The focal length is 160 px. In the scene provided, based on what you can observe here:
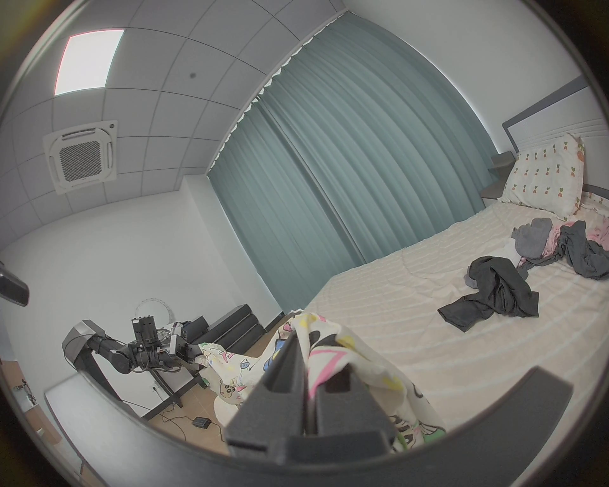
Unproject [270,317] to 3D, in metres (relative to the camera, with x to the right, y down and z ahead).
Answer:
(-0.540, 1.177, 2.460)

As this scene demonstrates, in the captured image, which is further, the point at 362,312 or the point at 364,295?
the point at 364,295

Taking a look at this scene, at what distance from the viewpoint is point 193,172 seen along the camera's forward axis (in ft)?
8.056

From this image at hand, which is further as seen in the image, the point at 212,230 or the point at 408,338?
the point at 212,230

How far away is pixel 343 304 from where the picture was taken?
98.0 cm

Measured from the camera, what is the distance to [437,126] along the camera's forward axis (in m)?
0.971

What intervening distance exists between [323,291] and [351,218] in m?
0.789

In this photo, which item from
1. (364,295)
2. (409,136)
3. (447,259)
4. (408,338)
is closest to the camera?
(408,338)

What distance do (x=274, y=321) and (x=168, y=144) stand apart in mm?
3057

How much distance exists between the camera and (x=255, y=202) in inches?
88.60

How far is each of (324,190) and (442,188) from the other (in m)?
1.143

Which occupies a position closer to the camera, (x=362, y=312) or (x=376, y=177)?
(x=362, y=312)

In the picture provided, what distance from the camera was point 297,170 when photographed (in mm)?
1777

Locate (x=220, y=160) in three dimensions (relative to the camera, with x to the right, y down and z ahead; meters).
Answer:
(-1.420, -1.424, 2.426)

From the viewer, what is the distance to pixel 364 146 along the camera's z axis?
135.7cm

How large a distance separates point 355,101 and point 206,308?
3217 millimetres

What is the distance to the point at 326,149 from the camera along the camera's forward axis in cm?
154.3

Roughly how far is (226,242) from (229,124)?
1.832 m

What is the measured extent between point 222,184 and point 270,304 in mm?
2181

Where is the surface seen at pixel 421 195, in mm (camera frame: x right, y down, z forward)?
(1046, -437, 1238)

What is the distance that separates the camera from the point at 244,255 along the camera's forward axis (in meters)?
2.633

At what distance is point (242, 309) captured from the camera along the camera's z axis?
2.230m

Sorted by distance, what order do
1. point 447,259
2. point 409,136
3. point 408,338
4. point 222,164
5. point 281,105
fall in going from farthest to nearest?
point 222,164
point 281,105
point 409,136
point 447,259
point 408,338
